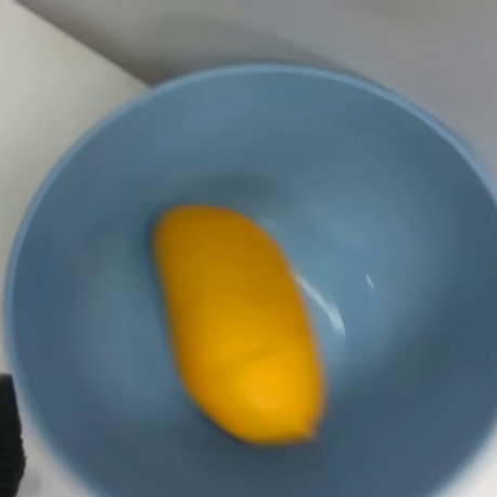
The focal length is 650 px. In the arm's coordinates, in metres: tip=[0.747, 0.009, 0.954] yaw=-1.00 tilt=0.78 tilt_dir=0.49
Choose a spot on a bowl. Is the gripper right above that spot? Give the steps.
Bowl: pixel (378, 206)
Where the gripper would land: (242, 473)
Offset right in the picture ≈ 0.061 m
Offset up in the picture ≈ 0.117 m
Picture right, in the arm's axes = (cos(yaw), sin(yaw)) = (cos(-1.00), sin(-1.00)) = (0.540, -0.841)
Picture up, in the arm's axes = (-sin(yaw), cos(yaw)) = (0.841, 0.540)
Move = offset right × picture right + offset up × picture up = 0.061 × (0.540, -0.841) + 0.117 × (0.841, 0.540) = (0.131, 0.012) m
Goal = tip + move = (0.747, 0.009) + (0.131, 0.012) = (0.878, 0.021) m
Distance to move = √(0.131² + 0.012²) = 0.132 m
Lined up (within 0.02 m)? 0.132 ≥ 0.02, so no
